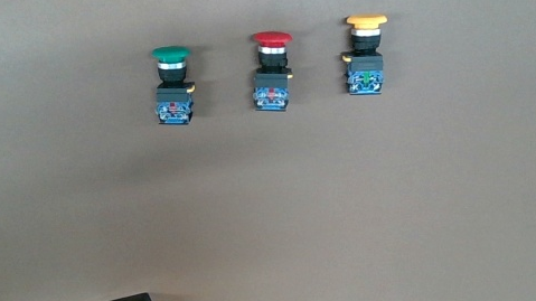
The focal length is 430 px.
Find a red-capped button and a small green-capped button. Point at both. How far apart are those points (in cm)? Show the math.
Red-capped button: at (265, 38), depth ≈ 42.6 cm
Small green-capped button: at (174, 53), depth ≈ 43.3 cm
Offset in the image plane ≈ 9.3 cm
Depth offset = 43.3 - 42.6 = 0.7 cm
Straight-line distance = √(offset in the image plane² + depth offset²) = √(9.3² + 0.7²) = 9.3 cm
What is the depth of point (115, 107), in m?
0.48
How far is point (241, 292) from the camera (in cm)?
56.6
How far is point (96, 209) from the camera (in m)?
0.53
